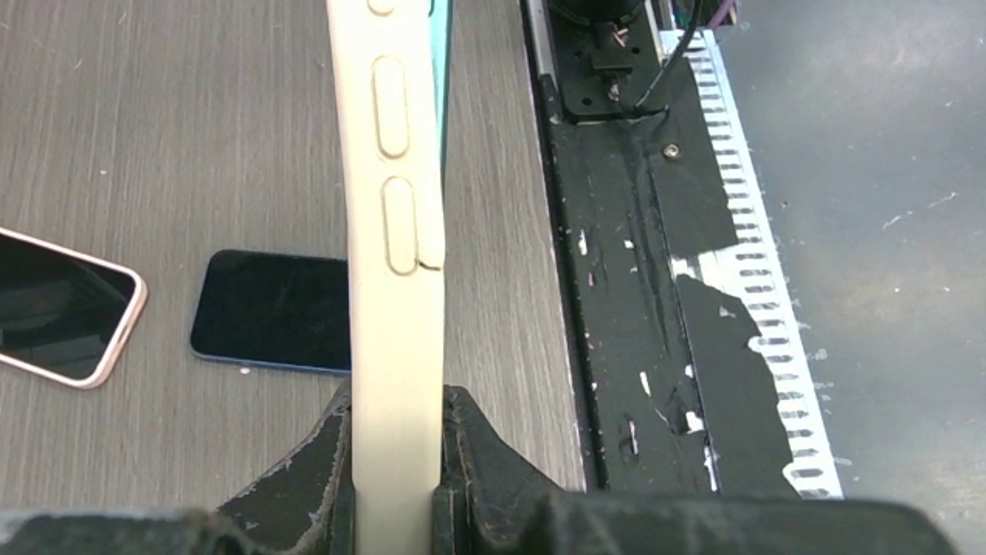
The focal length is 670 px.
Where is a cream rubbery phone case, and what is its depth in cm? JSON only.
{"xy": [394, 183], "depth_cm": 8.2}
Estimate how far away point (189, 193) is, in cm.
43.7
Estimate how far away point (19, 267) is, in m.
0.411
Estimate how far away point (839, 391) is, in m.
0.382
